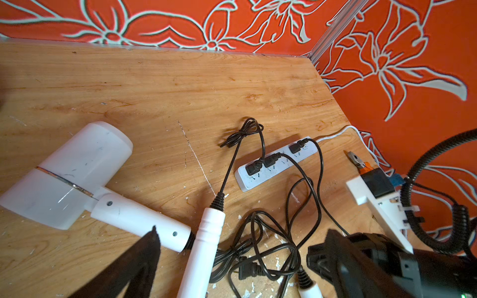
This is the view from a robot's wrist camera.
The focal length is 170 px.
**Question:** how far is the white power strip near (247, 181) in front of gripper along the direction its pointing
a) 1.685 metres
b) 0.814 metres
c) 0.393 metres
d) 0.190 metres
**Answer:** d

**Question:** How far left or right should I steer the arm to line up with the white power strip near (247, 181), in m?
**Answer:** 0.012 metres to the right

